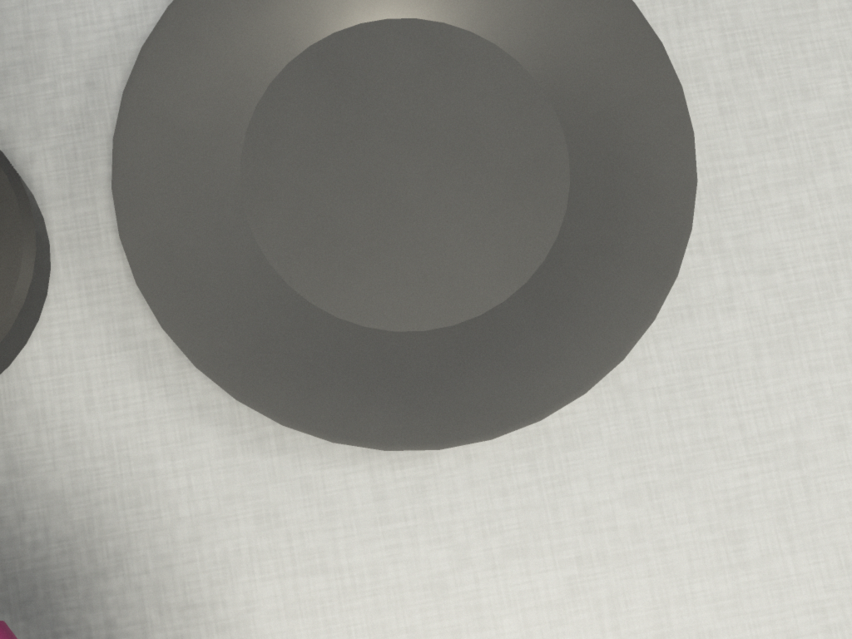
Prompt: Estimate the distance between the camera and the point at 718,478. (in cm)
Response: 59.9

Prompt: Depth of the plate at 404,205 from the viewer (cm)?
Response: 61.7

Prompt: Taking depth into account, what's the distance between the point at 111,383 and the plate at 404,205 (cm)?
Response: 14.4

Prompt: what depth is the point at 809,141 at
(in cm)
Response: 63.4

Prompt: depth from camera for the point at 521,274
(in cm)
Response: 61.2

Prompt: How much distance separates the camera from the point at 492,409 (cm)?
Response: 58.7

